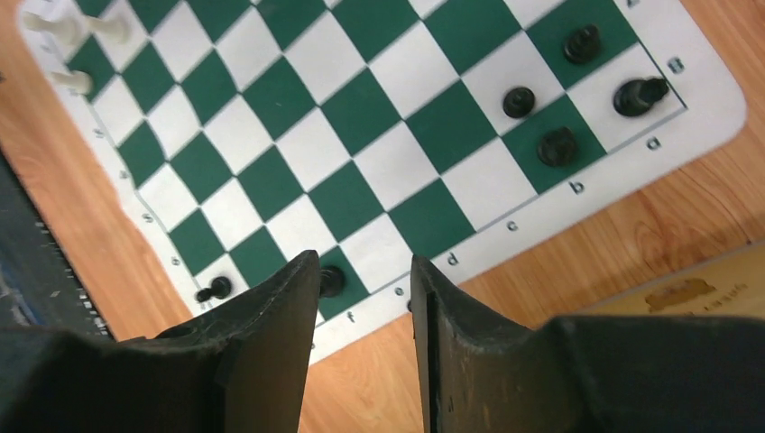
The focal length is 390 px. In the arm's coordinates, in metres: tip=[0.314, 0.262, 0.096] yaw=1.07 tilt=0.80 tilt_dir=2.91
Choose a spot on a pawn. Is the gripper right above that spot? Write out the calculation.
Pawn: pixel (75, 80)
Going straight down, the gripper lands at: (405, 231)
Error right in the image ≈ -0.237 m
Error up in the image ≈ 0.099 m
Image right, in the arm's axes = (cos(yaw), sin(yaw)) = (cos(1.07), sin(1.07)) = (0.480, 0.877)
Image up, in the arm's axes = (-sin(yaw), cos(yaw)) = (-0.877, 0.480)
Move = error right · image right + error up · image up = -0.237 · (0.480, 0.877) + 0.099 · (-0.877, 0.480) = (-0.201, -0.160) m
Target = tip + move = (0.314, 0.262) + (-0.201, -0.160) = (0.113, 0.102) m
Length of the move = √((-0.201)² + (-0.160)²) = 0.257 m
Lined up (within 0.02 m)? 0.257 ≥ 0.02, so no
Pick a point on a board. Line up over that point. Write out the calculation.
Board: pixel (296, 125)
Going straight down, the gripper lands at: (405, 231)
Error right in the image ≈ -0.068 m
Error up in the image ≈ 0.061 m
Image right, in the arm's axes = (cos(yaw), sin(yaw)) = (cos(1.07), sin(1.07)) = (0.480, 0.877)
Image up, in the arm's axes = (-sin(yaw), cos(yaw)) = (-0.877, 0.480)
Move = error right · image right + error up · image up = -0.068 · (0.480, 0.877) + 0.061 · (-0.877, 0.480) = (-0.086, -0.030) m
Target = tip + move = (0.314, 0.262) + (-0.086, -0.030) = (0.228, 0.232) m
Length of the move = √((-0.086)² + (-0.030)²) = 0.091 m
Already lined up (within 0.02 m)? 0.091 ≥ 0.02, so no
